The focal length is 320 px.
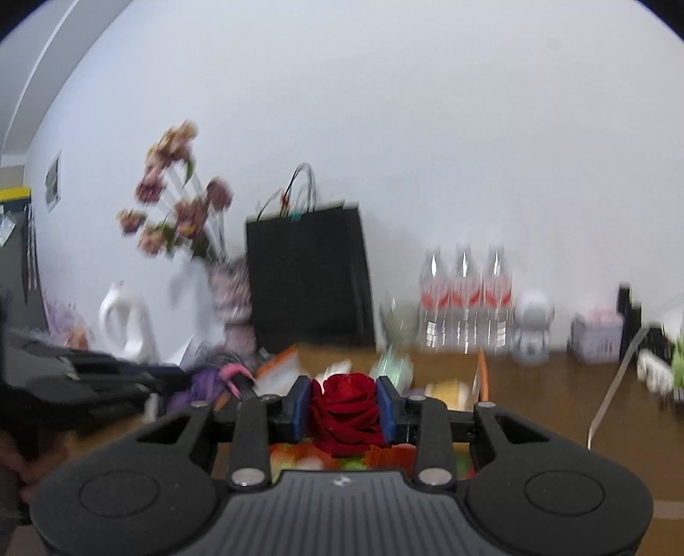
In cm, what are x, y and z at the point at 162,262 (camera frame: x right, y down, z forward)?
(-63.6, -15.9, 97.5)

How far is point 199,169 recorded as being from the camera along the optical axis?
0.815 metres

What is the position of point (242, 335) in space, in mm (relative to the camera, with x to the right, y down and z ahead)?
(-252, 68, 760)

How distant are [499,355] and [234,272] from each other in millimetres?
620

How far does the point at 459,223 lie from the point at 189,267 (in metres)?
0.795

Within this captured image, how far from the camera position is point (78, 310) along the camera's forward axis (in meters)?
1.390

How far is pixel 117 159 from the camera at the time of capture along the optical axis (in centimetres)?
96.1

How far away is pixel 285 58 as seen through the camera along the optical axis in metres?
0.627

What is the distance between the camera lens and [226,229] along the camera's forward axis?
32.51 inches

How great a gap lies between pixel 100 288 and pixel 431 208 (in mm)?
1486

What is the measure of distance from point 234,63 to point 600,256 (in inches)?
41.76

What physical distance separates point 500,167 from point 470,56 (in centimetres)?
27.0

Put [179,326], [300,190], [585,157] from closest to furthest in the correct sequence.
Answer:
[585,157], [300,190], [179,326]

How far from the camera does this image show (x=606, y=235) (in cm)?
48.2

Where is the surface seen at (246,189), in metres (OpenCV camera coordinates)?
(-0.256, -0.312, 0.770)

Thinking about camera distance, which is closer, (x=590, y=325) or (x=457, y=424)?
(x=457, y=424)

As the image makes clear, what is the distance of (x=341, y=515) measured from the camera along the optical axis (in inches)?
1.83

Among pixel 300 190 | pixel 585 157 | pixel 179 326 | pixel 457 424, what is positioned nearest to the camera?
pixel 457 424

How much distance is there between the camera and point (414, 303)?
68.3cm

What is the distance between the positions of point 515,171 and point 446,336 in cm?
37.5

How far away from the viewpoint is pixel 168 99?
0.794m

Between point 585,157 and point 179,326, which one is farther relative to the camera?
point 179,326

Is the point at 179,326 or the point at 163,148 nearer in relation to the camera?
the point at 163,148
